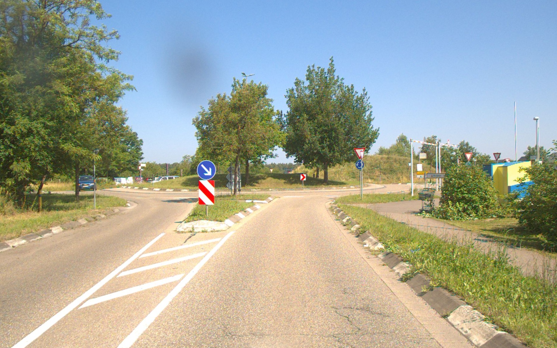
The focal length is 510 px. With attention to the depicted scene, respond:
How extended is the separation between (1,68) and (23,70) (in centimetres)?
115

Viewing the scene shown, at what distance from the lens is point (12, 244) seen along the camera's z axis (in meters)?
12.4

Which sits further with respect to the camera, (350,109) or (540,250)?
(350,109)

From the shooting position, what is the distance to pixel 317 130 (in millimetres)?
47973

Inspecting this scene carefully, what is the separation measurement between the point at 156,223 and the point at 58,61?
8483 millimetres

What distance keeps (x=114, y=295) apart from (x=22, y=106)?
1675 cm

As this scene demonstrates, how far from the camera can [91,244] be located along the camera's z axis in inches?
468

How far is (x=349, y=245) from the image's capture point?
1139 cm

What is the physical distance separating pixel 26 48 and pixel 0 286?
641 inches

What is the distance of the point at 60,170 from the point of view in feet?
84.9

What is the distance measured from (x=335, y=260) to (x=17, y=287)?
5.24m

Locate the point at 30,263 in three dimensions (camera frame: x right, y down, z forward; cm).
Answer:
(-459, 158, 938)

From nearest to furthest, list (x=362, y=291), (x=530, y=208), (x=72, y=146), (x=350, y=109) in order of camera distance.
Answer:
(x=362, y=291) → (x=530, y=208) → (x=72, y=146) → (x=350, y=109)

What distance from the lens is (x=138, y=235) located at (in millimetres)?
13561

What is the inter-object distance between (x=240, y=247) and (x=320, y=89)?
3894 centimetres

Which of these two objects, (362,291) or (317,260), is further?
(317,260)

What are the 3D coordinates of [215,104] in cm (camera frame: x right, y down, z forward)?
(-371, -388, 2966)

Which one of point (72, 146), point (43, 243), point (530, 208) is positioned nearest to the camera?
point (43, 243)

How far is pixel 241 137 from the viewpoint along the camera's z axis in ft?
97.7

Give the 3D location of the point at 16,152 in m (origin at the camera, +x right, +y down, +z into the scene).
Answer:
(-10.57, -0.84, 20.51)

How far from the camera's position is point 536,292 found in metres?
5.71

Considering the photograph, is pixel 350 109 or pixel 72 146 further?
pixel 350 109

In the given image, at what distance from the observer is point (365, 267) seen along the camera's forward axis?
8672 mm
